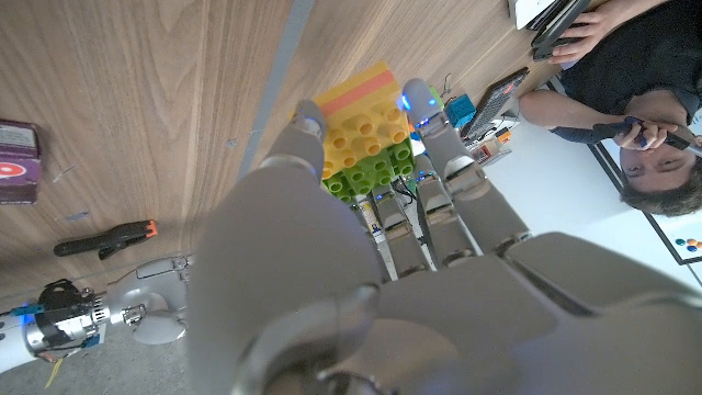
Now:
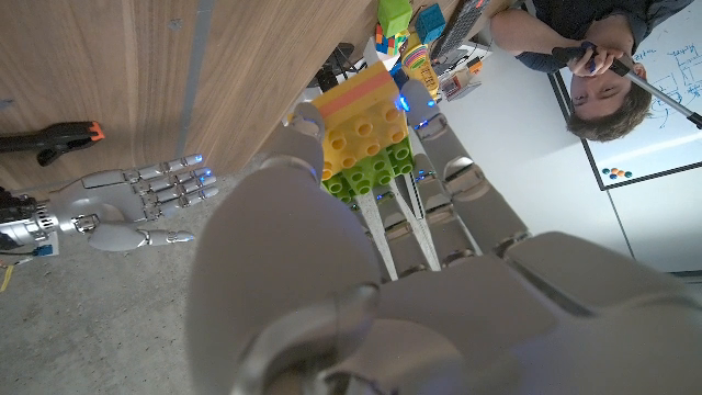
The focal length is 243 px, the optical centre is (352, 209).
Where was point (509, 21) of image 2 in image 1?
[538, 100]
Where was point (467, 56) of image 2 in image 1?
[495, 128]
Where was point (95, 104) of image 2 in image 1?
[155, 207]
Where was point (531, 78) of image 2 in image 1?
[570, 148]
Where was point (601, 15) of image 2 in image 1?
[642, 91]
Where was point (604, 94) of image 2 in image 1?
[665, 167]
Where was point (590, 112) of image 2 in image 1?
[650, 185]
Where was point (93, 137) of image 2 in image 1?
[148, 234]
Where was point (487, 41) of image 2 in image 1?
[514, 113]
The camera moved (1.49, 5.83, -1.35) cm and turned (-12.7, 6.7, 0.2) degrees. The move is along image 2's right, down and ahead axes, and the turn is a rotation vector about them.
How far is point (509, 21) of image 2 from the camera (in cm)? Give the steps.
Match in image 1: (538, 100)
Lens distortion: small, but non-square pixels can throw off triangulation
Depth ≈ 88.0 cm
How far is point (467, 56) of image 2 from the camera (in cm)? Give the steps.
Match in image 1: (495, 128)
Lens distortion: small, but non-square pixels can throw off triangulation
Depth ≈ 153.6 cm
